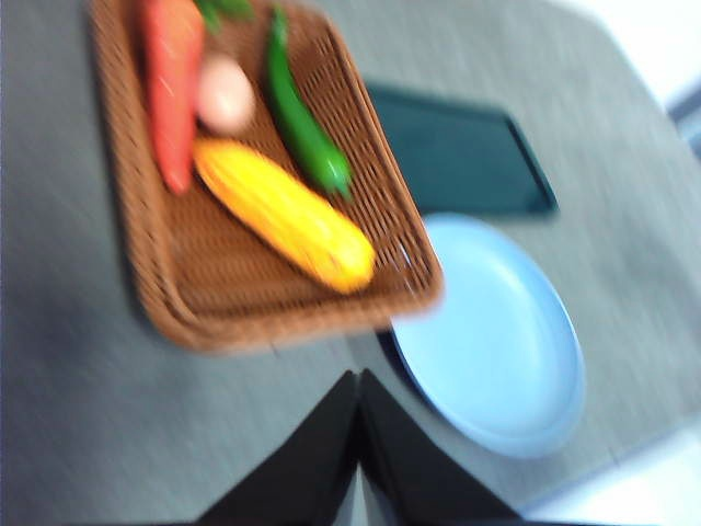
Question: If the photo is rotated 90 degrees clockwise, which ends up farther right: the yellow corn or the pinkish egg-like ball?
Answer: the pinkish egg-like ball

Question: Answer true or false: the red-orange carrot is to the right of the yellow corn.
Answer: false

Question: Would lifting the red-orange carrot straight up in the picture leave it on the left side of the image?
Answer: yes

